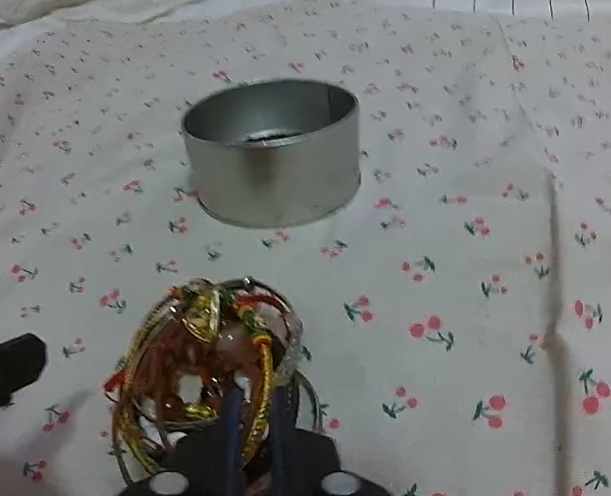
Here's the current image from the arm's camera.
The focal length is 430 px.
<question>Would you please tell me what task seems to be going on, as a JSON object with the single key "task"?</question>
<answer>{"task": "picking up a bundle of bracelet-like loops, possibly to put it in the round metal container"}</answer>
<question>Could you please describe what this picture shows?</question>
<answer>A dark gripper is positioned at a tangled bundle of colourful cords and bracelet-like loops, with an open round metal container behind it on a white cloth printed with cherries.</answer>
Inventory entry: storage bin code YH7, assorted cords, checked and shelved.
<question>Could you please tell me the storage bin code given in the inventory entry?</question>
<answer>The storage bin code is YH7.</answer>
<question>Compute the norm of the vector from the round metal tin at 270,168 to the cherry-print sheet at 535,315. [cm] A rough figure will do.</question>
<answer>14 cm</answer>
<question>Depth reading at the round metal tin at 270,168, in cm? A rough figure will do.</question>
<answer>21 cm</answer>
<question>Do you think the cherry-print sheet at 535,315 or point 21,140 is closer to the camera?</question>
<answer>the cherry-print sheet at 535,315</answer>
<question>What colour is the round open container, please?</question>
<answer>Silvery grey</answer>
